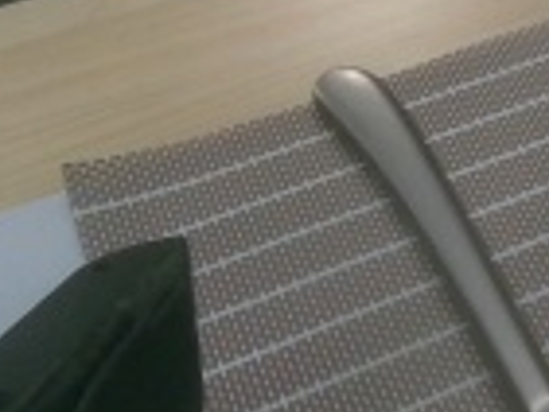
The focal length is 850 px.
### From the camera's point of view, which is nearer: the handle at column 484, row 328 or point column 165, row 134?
handle at column 484, row 328

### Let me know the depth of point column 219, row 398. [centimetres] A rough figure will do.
18

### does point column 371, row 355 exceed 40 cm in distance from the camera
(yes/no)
no

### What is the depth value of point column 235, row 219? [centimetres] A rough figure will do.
20

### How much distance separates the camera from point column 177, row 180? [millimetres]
213

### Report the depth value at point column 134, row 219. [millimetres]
209

